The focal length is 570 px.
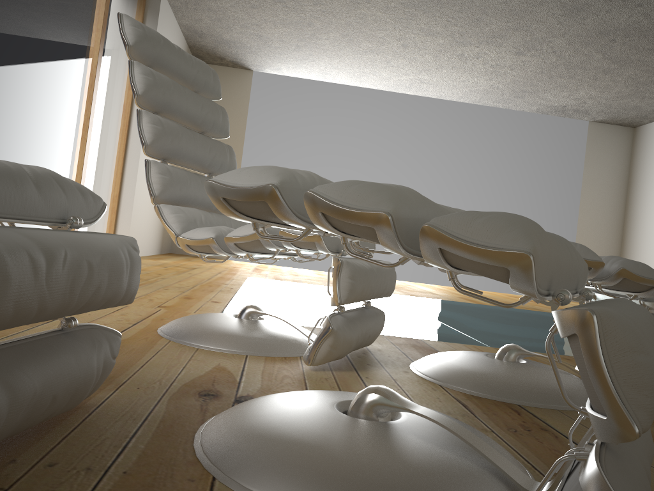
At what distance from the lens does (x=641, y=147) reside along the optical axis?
24.7 ft

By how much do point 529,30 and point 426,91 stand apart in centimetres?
227

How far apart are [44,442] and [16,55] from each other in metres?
2.72

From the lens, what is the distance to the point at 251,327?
67.4 inches

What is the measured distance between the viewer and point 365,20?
5.26m

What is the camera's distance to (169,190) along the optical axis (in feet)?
5.59

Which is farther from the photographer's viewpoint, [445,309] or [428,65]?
[428,65]

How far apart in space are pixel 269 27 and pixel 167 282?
133 inches

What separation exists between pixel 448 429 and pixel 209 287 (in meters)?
2.66

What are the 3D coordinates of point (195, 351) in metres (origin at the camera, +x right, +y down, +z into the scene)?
(-0.36, 0.33, 1.53)

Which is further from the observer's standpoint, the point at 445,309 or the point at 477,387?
the point at 445,309

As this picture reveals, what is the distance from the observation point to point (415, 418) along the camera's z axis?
3.05 ft

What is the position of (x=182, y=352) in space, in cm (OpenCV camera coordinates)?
(-38, 33, 150)

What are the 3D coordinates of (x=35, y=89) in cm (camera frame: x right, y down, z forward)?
(-165, -79, 320)

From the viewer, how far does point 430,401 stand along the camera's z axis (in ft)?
4.30

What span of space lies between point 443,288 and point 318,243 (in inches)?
215

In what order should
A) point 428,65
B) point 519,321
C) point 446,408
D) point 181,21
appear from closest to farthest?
point 446,408, point 519,321, point 181,21, point 428,65

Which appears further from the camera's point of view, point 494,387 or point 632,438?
point 494,387

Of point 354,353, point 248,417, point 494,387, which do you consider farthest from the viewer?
point 354,353

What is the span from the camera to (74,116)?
382 cm

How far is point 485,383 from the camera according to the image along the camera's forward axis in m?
1.45

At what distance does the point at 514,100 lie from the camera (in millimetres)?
7173

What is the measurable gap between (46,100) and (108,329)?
2.83m
